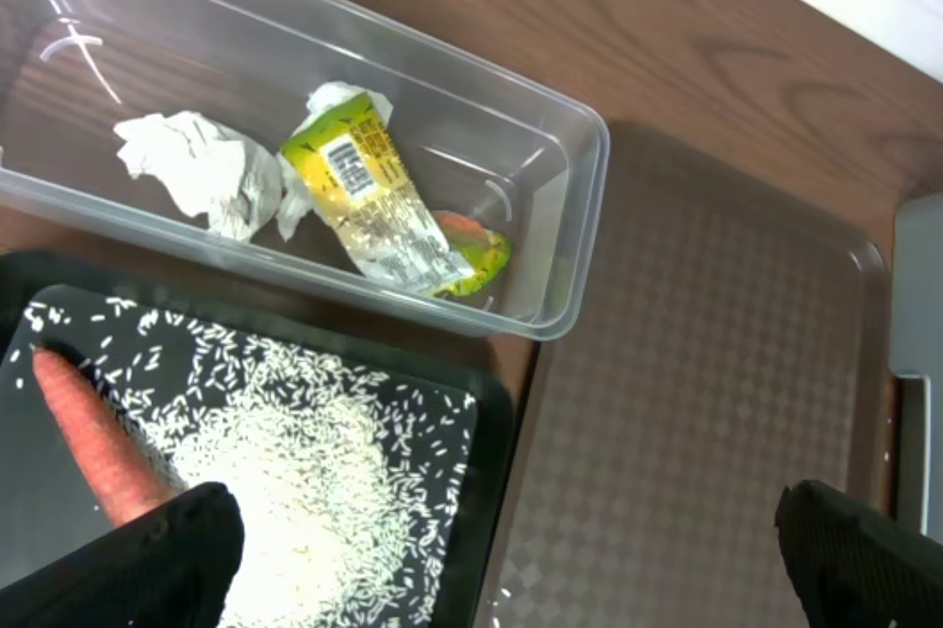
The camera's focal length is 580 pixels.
### how far ahead of the gripper tips is the brown tray at pixel (710, 388) along its axis
Roughly is fine.
Projected onto the approach axis, the distance from the fingertips to the brown tray at pixel (710, 388) comes to 29 centimeters.

### you're the gripper. is the black tray at pixel (9, 279) less than 16 centimeters from your fingertips? (yes/no)
no

### By how much, and which way, is the brown tray at pixel (710, 388) off to the side of the gripper? Roughly is fine.
The sideways correction needed to align the end effector with the brown tray at pixel (710, 388) is 15 centimeters right.

